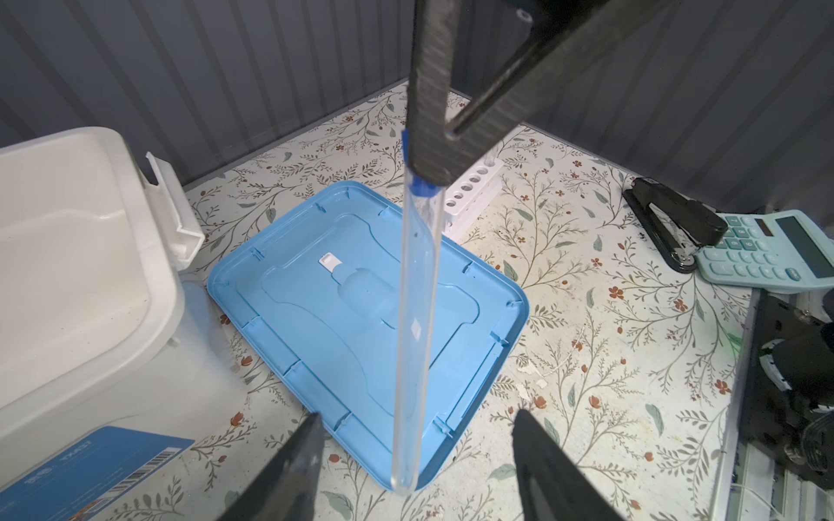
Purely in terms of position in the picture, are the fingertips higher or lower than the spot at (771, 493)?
higher
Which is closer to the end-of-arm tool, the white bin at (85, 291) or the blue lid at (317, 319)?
blue lid
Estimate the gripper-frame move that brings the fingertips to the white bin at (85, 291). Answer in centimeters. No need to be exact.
left by 34 / down by 7 / forward by 20
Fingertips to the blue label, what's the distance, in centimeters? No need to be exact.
25
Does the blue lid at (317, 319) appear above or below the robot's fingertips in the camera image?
above
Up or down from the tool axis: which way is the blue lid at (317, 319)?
down
